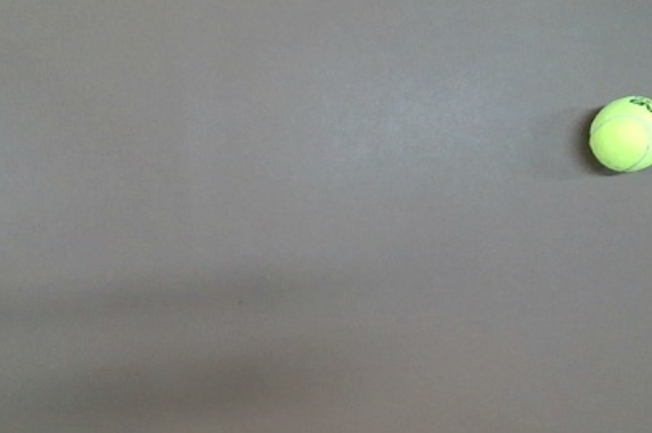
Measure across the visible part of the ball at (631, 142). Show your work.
Physical size ≈ 6.4 cm
Opposite edges: (631, 97), (631, 170)
Apparent size = 170 - 97 = 73 px
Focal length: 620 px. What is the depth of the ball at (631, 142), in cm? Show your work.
Depth = focal length × physical size / apparent size = 620 × 6.4 / 73 = 54.4 cm
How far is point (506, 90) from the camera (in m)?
0.59
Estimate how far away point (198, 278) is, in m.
0.62
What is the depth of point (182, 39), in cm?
58.5
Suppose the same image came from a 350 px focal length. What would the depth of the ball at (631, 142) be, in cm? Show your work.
Depth = focal length × physical size / apparent size = 350 × 6.4 / 73 = 30.7 cm
